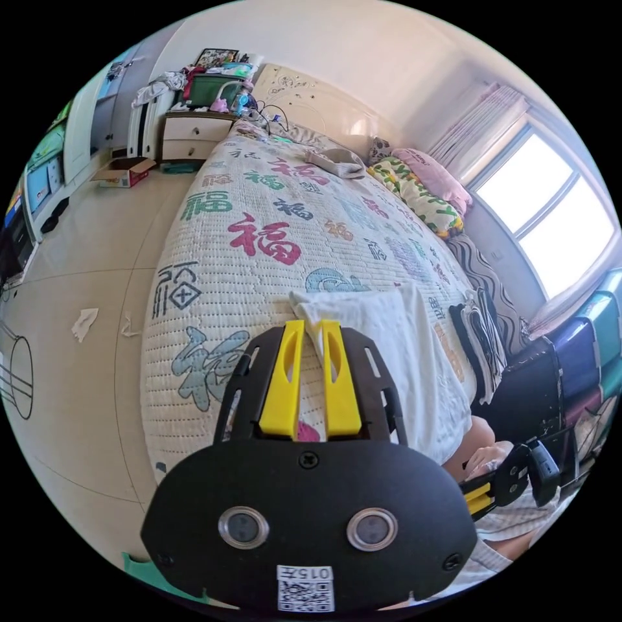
How far back from the lens is the spot at pixel (433,218) in centimetres? Roughly is fine. Digits only.
Answer: 113
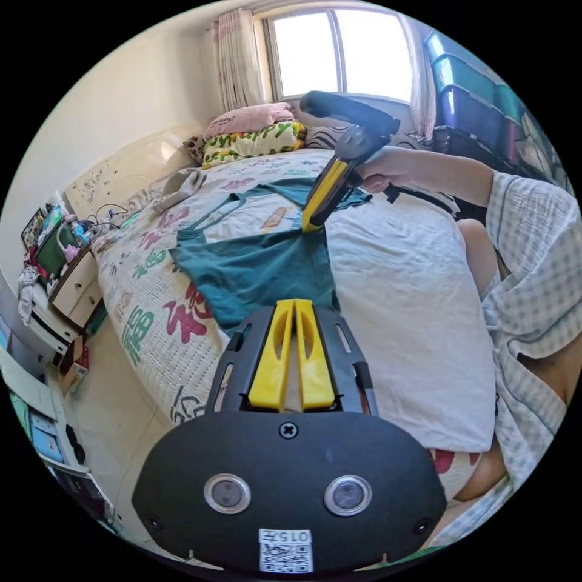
How far back from the lens is the spot at pixel (301,191) in centimetres? Roughly is fine. Digits only.
Answer: 43
